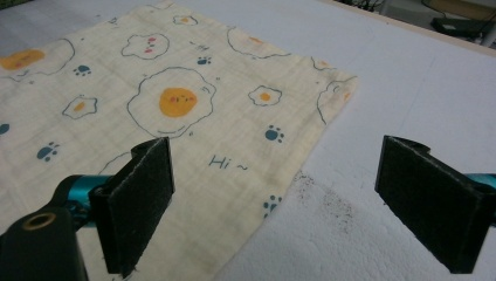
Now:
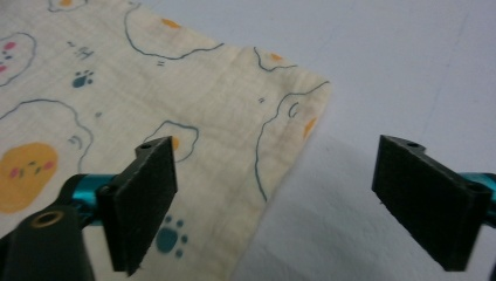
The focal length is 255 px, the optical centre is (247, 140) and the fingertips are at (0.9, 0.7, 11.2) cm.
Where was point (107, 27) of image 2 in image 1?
[214, 36]
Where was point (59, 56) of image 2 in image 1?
[185, 48]
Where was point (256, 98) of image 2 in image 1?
[313, 81]
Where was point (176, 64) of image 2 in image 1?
[262, 60]
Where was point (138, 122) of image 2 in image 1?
[244, 84]
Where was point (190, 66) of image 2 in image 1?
[271, 62]
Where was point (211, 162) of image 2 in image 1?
[291, 106]
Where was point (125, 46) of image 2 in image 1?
[229, 47]
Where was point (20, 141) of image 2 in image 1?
[171, 86]
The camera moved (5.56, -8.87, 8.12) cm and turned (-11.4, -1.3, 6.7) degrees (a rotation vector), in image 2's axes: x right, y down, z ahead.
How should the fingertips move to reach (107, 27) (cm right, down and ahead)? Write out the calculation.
In image 1: (214, 36)
Lens distortion: small
Without the rotation = (214, 36) rotated by (11.4, 1.3, -6.7) degrees = (200, -24)
Parallax in x = 200 - 107 = 93 px
Pixels from centre = 200 - 247 = -47 px
Depth = (focal length * move right - pixels from centre * move ahead) / parallax = (255 * 5.56 - (-47) * 8.12) / 93 = (1417.8 - (-381.64)) / 93 = 1799.44 / 93 = 19.3 cm
Right of the camera ≈ -10.7 cm
Down from the camera ≈ -8.7 cm
Offset = (right, down, depth) - fingertips = (-10.7, -8.7, 19.3) - (0.9, 0.7, 11.2) = (-11.6, -9.4, 8.1) cm
If I closed now, would that point be between the fingertips? no
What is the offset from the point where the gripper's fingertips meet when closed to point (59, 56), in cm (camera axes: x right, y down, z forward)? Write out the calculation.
In image 1: (185, 48)
Lens distortion: small
Without the rotation = (185, 48) rotated by (11.4, 1.3, -6.7) degrees = (171, -5)
Parallax in x = 171 - 59 = 112 px
Pixels from centre = 171 - 247 = -76 px
Depth = (focal length * move right - pixels from centre * move ahead) / parallax = (255 * 5.56 - (-76) * 8.12) / 112 = (1417.8 - (-617.12)) / 112 = 2034.92 / 112 = 18.2 cm
Right of the camera ≈ -13.6 cm
Down from the camera ≈ -6.0 cm
Offset = (right, down, depth) - fingertips = (-13.6, -6.0, 18.2) - (0.9, 0.7, 11.2) = (-14.5, -6.7, 7.0) cm
If I closed now, would that point be between the fingertips? no
